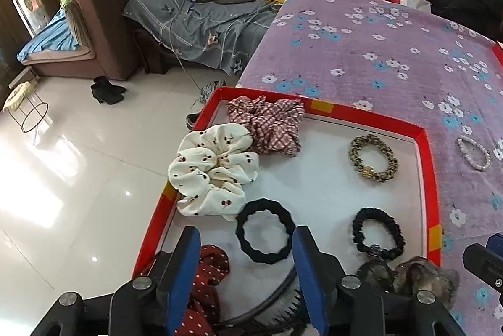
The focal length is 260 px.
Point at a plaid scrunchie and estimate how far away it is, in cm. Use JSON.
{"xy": [270, 124], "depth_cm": 25.5}
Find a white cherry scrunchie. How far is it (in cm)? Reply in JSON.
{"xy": [211, 175], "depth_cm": 23.2}
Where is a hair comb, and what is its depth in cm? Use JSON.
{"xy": [257, 329], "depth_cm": 16.3}
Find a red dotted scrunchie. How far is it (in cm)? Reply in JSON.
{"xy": [207, 289], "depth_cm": 17.4}
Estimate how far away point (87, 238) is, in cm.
107.9
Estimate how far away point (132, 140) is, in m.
1.37
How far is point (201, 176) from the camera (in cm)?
22.2
